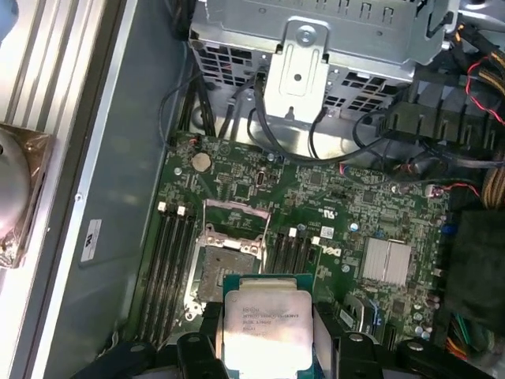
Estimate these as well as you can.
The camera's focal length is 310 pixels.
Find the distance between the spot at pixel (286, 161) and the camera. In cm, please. 33.5 centimetres
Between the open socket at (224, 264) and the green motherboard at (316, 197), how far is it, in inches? 4.7 inches
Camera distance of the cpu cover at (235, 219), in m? 0.332 metres
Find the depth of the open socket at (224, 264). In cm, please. 32.6 centimetres
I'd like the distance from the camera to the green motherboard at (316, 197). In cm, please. 33.2 centimetres
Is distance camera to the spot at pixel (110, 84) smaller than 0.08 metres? no
